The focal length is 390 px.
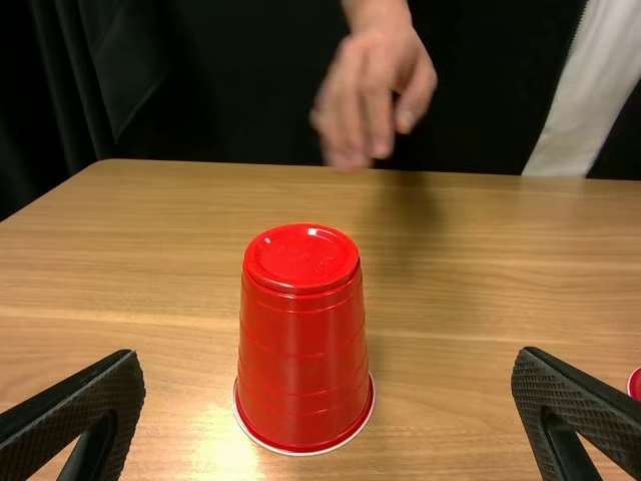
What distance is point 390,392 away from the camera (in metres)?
0.27

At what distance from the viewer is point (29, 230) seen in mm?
435

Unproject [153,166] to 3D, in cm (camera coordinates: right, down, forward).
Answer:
(-26.4, -11.1, 60.4)

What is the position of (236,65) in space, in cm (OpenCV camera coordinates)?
(-13.4, -26.6, 59.8)

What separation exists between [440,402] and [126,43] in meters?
0.65

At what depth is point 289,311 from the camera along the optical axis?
0.19 meters

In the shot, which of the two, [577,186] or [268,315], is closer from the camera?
[268,315]

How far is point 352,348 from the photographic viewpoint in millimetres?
208

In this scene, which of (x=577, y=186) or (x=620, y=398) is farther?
(x=577, y=186)

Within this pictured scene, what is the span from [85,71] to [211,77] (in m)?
0.20

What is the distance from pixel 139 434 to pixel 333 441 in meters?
0.12

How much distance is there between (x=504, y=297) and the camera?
35.5cm

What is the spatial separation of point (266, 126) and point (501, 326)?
0.47 meters

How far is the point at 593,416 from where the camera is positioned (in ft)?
0.20

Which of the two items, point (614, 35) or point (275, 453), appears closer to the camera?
point (275, 453)

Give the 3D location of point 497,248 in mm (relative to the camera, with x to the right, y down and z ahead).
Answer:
(189, 10, 425)

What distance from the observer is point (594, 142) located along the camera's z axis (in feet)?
1.96

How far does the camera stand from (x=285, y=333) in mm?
191

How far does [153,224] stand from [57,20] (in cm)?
40.0

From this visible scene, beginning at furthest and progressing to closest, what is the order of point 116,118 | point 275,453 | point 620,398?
1. point 116,118
2. point 275,453
3. point 620,398

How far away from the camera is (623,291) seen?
1.199 feet

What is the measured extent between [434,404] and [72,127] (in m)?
0.70

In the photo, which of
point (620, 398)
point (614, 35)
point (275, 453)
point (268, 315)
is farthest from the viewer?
point (614, 35)
